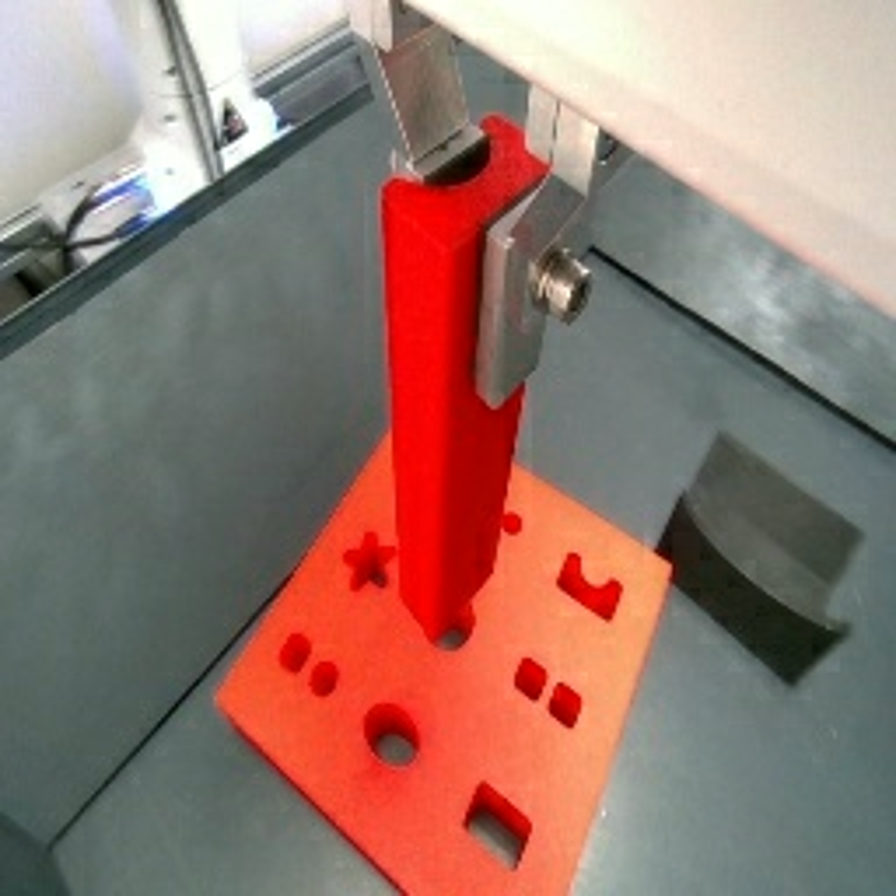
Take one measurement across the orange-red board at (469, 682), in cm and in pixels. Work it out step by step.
Physical span ≈ 23.1 cm
Edges: (294, 571), (607, 771)
Apparent span = √((607 - 294)² + (771 - 571)²) = 371 px
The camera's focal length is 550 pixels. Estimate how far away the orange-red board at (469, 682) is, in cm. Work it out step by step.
Depth = focal length × physical span / apparent span = 550 × 23.1 / 371 = 34.2 cm
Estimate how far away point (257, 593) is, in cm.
42.9
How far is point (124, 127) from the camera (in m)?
0.776
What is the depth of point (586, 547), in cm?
40.3
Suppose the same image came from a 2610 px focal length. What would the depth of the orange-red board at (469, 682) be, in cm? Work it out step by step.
Depth = focal length × physical span / apparent span = 2610 × 23.1 / 371 = 162.5 cm
